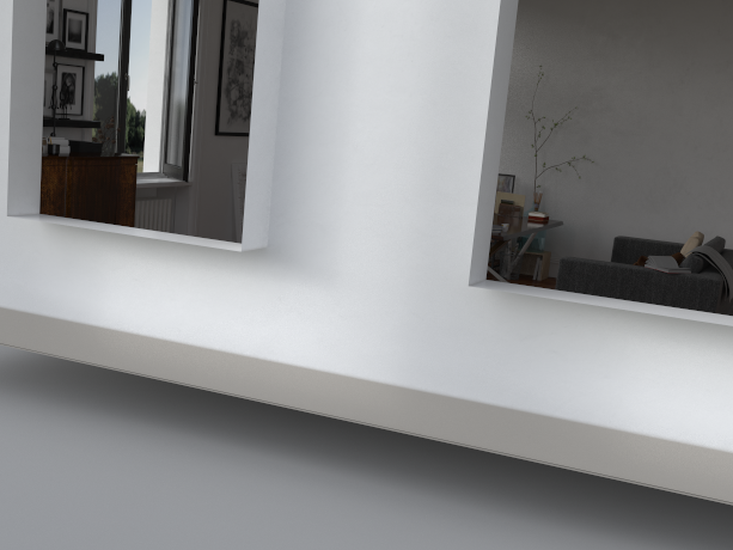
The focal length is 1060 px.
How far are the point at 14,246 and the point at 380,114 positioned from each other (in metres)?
2.64

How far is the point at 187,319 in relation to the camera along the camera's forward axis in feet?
20.4

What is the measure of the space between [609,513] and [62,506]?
9.74ft

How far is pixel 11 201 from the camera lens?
6.33 metres

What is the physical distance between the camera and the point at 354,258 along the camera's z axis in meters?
5.77

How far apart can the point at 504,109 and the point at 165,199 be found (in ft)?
17.2

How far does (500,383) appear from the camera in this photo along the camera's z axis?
217 inches

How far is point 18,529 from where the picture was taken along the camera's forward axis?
4903 millimetres

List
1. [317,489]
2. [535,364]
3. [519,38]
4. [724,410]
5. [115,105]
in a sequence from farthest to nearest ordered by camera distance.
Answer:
[519,38]
[115,105]
[317,489]
[535,364]
[724,410]

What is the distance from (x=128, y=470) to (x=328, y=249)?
1666 millimetres

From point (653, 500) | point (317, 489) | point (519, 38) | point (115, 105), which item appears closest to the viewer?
point (317, 489)

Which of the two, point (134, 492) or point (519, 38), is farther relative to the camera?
point (519, 38)

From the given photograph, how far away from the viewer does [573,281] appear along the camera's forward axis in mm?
8700

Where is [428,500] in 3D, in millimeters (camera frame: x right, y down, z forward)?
(343, 1248, 5855)

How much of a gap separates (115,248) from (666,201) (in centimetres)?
725

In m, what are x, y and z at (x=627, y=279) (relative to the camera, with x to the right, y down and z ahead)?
(2.06, 0.04, 8.54)

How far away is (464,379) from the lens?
559cm

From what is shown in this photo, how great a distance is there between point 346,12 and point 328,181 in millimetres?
889

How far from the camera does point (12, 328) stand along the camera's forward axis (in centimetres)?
677

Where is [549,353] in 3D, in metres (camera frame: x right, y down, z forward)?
(0.92, 0.40, 5.40)

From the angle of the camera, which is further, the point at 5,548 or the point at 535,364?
the point at 535,364

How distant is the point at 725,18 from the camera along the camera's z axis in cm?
1139

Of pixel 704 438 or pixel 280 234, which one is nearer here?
pixel 704 438
